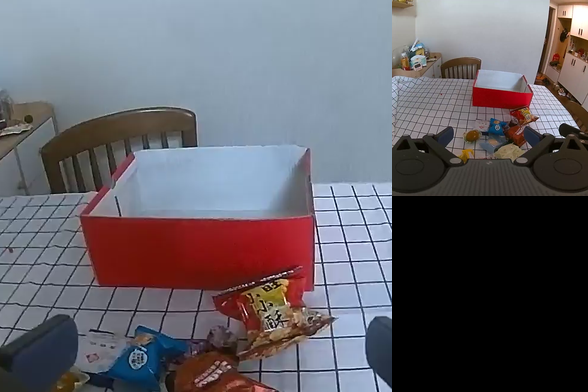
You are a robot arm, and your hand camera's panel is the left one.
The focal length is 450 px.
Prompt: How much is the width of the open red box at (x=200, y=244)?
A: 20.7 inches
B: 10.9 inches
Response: B

